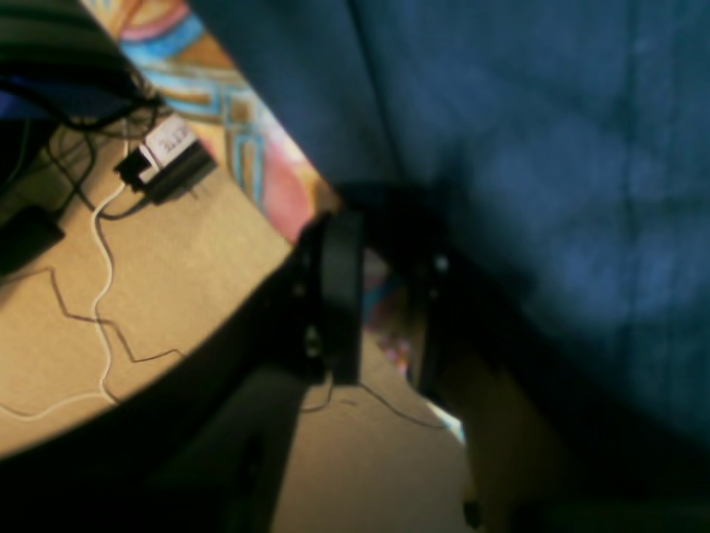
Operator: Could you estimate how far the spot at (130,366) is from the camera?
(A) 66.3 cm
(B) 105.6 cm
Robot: B
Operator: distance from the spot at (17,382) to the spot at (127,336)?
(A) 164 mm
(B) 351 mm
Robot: B
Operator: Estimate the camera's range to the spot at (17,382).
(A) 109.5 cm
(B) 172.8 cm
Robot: A
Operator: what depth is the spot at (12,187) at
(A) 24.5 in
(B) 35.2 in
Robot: B
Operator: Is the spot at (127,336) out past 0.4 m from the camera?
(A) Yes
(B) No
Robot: A
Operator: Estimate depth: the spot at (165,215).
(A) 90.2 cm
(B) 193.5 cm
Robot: A
